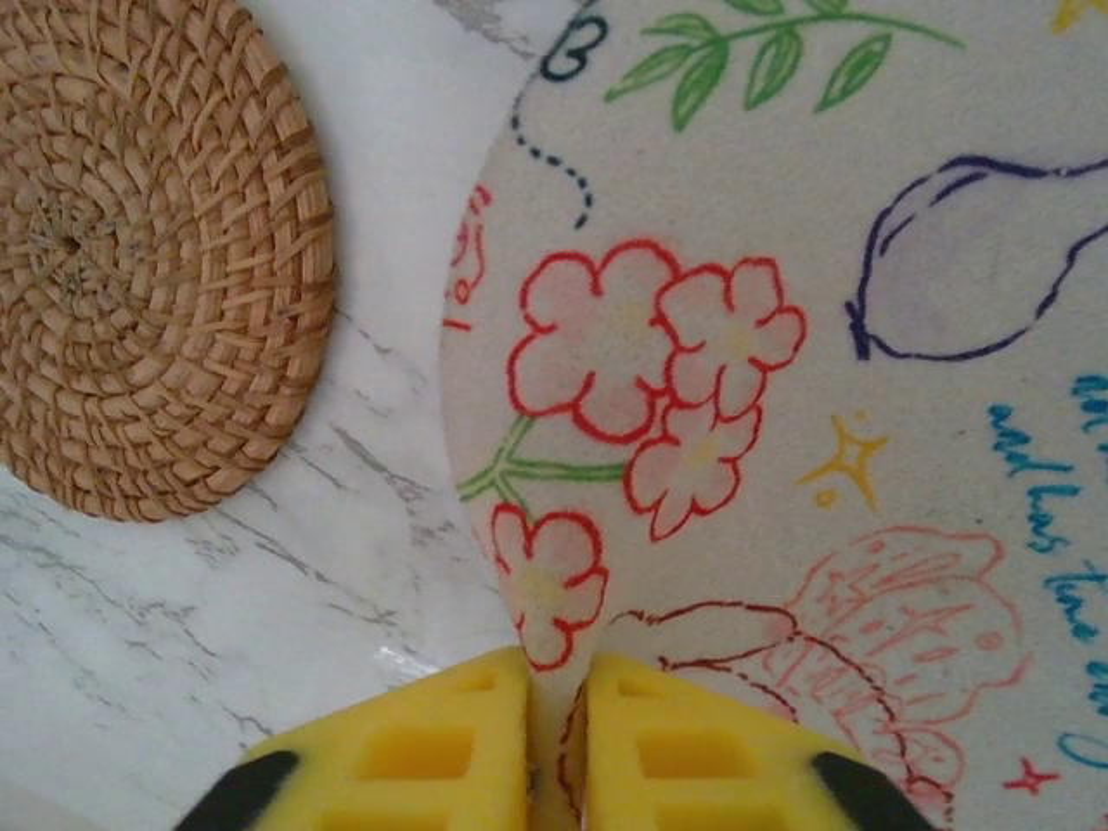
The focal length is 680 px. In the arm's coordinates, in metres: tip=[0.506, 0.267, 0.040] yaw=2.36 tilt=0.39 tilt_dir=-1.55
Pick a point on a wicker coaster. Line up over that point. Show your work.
Wicker coaster: pixel (137, 260)
Spot straight below the gripper: (558, 684)
Gap right in the picture ~ -0.085 m
Gap up in the picture ~ 0.059 m
Picture right, in the arm's axes = (cos(yaw), sin(yaw)) = (cos(2.36), sin(2.36)) = (-0.710, 0.704)
Picture up, in the arm's axes = (-sin(yaw), cos(yaw)) = (-0.704, -0.710)
Move = gap right * picture right + gap up * picture up = -0.085 * (-0.710, 0.704) + 0.059 * (-0.704, -0.710) = (0.019, -0.102) m
Target = tip + move = (0.506, 0.267) + (0.019, -0.102) = (0.525, 0.165) m
Length of the move = sqrt(0.019**2 + (-0.102)**2) = 0.104 m
Lined up before moving (within 0.02 m)? 0.104 >= 0.02, so no
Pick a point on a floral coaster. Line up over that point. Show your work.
Floral coaster: pixel (779, 347)
Spot straight below the gripper: (558, 684)
Gap right in the picture ~ 0.027 m
Gap up in the picture ~ 0.045 m
Picture right, in the arm's axes = (cos(yaw), sin(yaw)) = (cos(2.36), sin(2.36)) = (-0.710, 0.704)
Picture up, in the arm's axes = (-sin(yaw), cos(yaw)) = (-0.704, -0.710)
Move = gap right * picture right + gap up * picture up = 0.027 * (-0.710, 0.704) + 0.045 * (-0.704, -0.710) = (-0.051, -0.013) m
Target = tip + move = (0.506, 0.267) + (-0.051, -0.013) = (0.455, 0.254) m
Length of the move = sqrt((-0.051)**2 + (-0.013)**2) = 0.053 m
Lined up before moving (within 0.02 m)? 0.053 >= 0.02, so no
